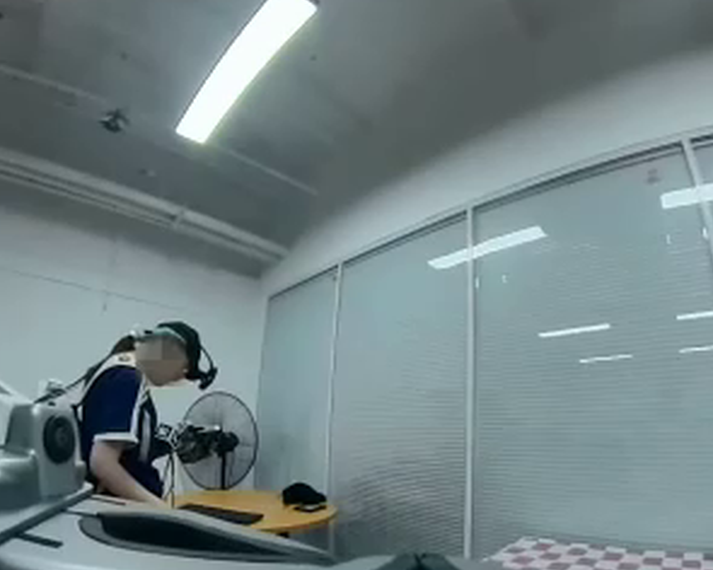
- is the point at [453, 387] further away than 3 feet from cam
Write 1 for yes and 0 for no.
- 1
- Is the point at [438, 450] nearer to the camera than the point at [296, 491], or the other way round?
- The point at [438, 450].
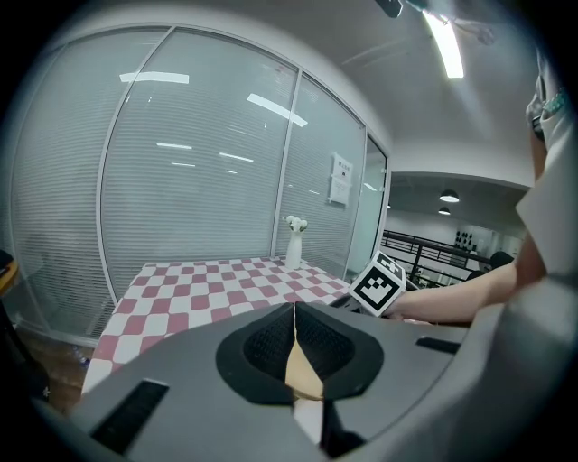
- is the point at [224, 229] further away than 2 feet from cam
Write 1 for yes and 0 for no.
- 1
- Is the point at [239, 245] nearer to the camera than the point at [346, 184], or the other way round?
- The point at [239, 245].
